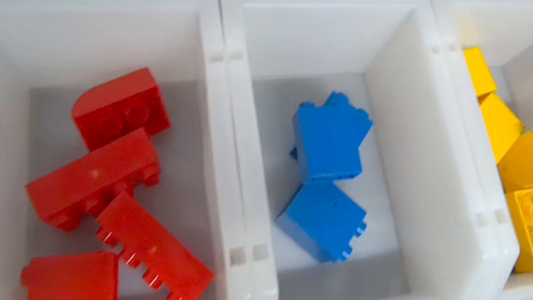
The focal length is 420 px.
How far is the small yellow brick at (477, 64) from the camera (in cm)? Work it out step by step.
Actual span ≈ 3.2 cm
Edge pixels: (472, 47), (487, 94)
Span in pixels = sqrt((487 - 472)^2 + (94 - 47)^2) = 49 px
Distance from the camera = focal length * actual span / span in pixels = 420 * 3.2 / 49 = 27.4 cm
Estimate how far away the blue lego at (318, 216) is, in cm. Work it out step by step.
Actual span ≈ 3.8 cm
Edge pixels: (295, 196), (349, 242)
Span in pixels = sqrt((349 - 295)^2 + (242 - 196)^2) = 71 px
Distance from the camera = focal length * actual span / span in pixels = 420 * 3.8 / 71 = 22.5 cm
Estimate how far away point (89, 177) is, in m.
0.220
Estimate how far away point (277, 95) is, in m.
0.290
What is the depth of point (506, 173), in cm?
29.8
